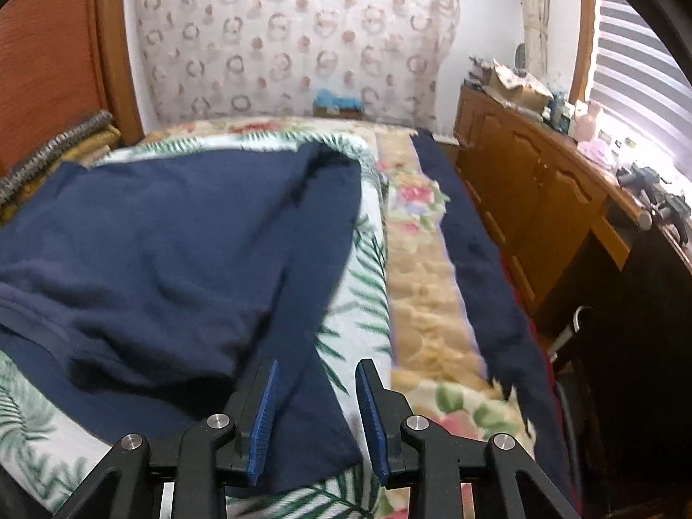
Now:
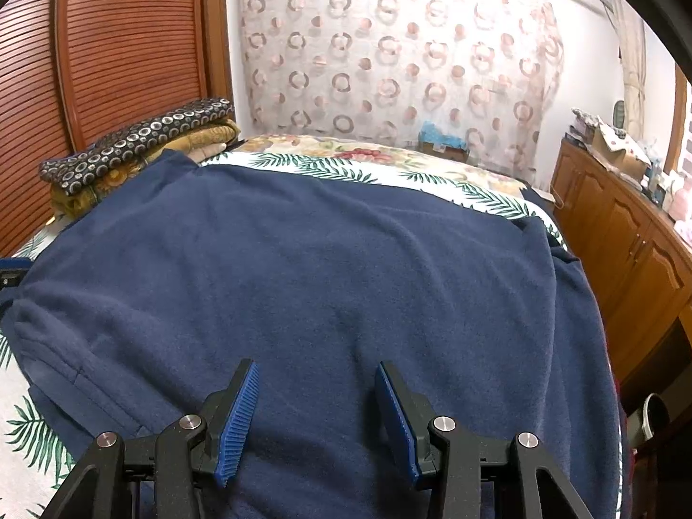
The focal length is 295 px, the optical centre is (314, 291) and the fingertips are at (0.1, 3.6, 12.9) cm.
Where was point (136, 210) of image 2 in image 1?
[45, 209]
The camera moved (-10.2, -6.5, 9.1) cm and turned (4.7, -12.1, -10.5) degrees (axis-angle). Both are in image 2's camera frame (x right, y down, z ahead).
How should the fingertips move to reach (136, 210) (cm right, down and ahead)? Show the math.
In image 1: (45, 209)
Lens distortion: too large to triangulate
Depth by eye ≈ 24.5 cm
Right of the camera ≈ -17.7 cm
Down from the camera ≈ -8.0 cm
From the fingertips = (right, down, depth) − fingertips = (-17.7, -8.0, 24.5) − (0.1, 3.6, 12.9) = (-17.8, -11.6, 11.6) cm
Between the fingers? no
